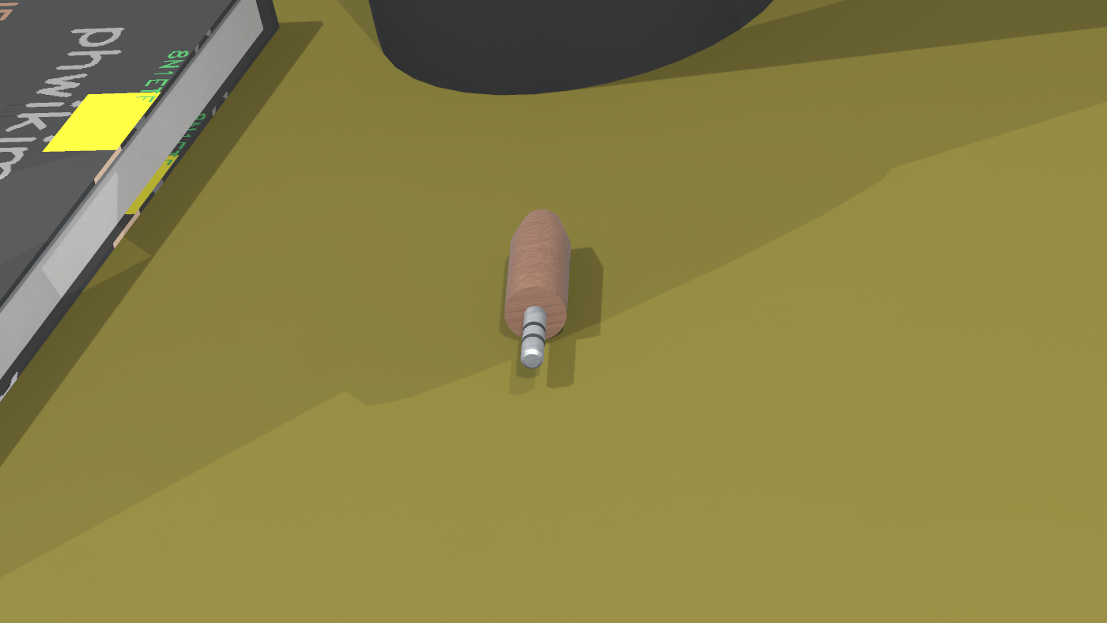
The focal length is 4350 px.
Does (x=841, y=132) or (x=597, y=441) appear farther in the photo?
(x=841, y=132)

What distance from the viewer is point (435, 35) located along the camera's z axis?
2.464 ft

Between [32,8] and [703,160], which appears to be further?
[32,8]

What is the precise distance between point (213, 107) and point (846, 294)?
0.15 metres

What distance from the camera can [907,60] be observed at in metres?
0.73

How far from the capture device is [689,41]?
74.7 cm

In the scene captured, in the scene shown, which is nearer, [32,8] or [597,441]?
[597,441]

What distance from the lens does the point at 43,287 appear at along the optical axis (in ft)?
2.33

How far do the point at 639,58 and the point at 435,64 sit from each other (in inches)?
1.44

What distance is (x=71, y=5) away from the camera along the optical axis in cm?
78.5

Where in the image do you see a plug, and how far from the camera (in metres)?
(538, 283), 0.671 metres

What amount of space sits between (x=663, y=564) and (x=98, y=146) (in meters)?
0.16

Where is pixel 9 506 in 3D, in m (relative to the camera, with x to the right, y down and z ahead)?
(-0.083, 0.030, 0.665)

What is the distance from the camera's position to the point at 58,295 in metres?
0.72

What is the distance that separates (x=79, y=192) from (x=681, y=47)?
0.350 feet

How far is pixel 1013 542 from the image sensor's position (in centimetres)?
60.0

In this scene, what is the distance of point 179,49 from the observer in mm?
760

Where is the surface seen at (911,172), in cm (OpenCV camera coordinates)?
(5.7, -2.2, 69.7)
